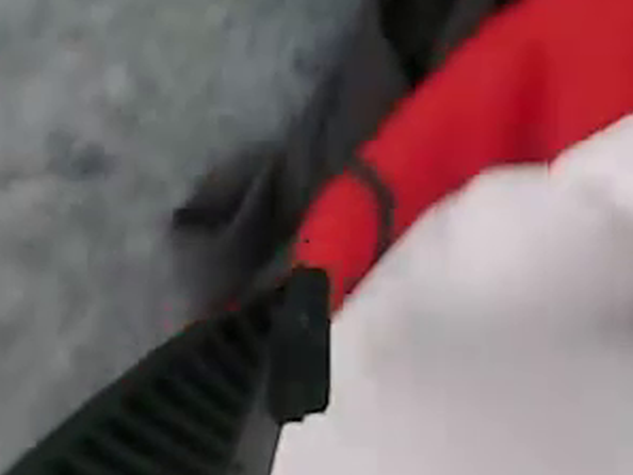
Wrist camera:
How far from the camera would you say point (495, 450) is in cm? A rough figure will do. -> 14
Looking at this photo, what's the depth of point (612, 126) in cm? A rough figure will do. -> 13
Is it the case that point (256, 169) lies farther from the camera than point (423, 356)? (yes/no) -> yes
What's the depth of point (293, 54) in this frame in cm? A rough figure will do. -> 17
